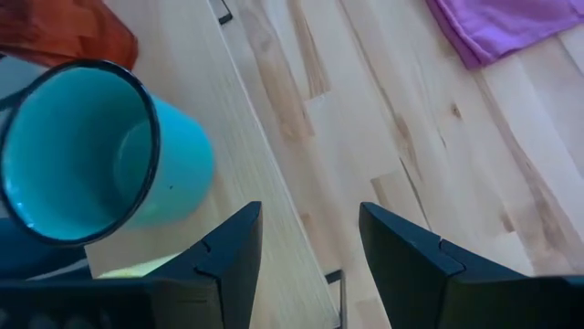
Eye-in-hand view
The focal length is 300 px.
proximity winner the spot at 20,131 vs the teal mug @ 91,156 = The spot at 20,131
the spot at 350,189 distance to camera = 38 cm
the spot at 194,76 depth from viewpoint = 28 cm
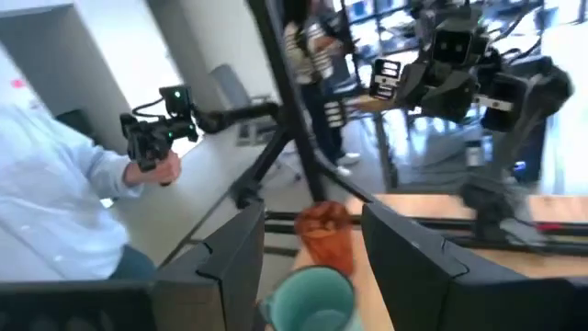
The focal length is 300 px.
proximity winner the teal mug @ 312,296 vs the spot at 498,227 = The teal mug @ 312,296
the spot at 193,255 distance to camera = 6 cm
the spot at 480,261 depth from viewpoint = 7 cm
